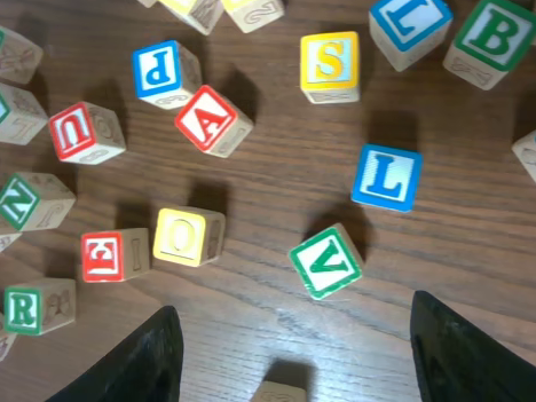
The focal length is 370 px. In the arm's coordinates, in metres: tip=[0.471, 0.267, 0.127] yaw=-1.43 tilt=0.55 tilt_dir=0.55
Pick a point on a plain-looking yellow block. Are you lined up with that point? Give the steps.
Plain-looking yellow block: at (190, 228)
Going straight down, the gripper lands at: (332, 274)
Gap right in the image: about -0.080 m
Gap up in the image: about 0.024 m
Image right, in the arm's axes = (cos(yaw), sin(yaw)) = (cos(-1.43), sin(-1.43)) = (0.140, -0.990)
Image up, in the arm's axes = (-sin(yaw), cos(yaw)) = (0.990, 0.140)
Move = gap right * image right + gap up * image up = -0.080 * (0.140, -0.990) + 0.024 * (0.990, 0.140) = (0.013, 0.083) m
New position = tip + move = (0.471, 0.267) + (0.013, 0.083) = (0.484, 0.350) m
Distance to move = sqrt(0.013^2 + 0.083^2) = 0.084 m
Lined up (within 0.02 m)? 0.084 >= 0.02, so no
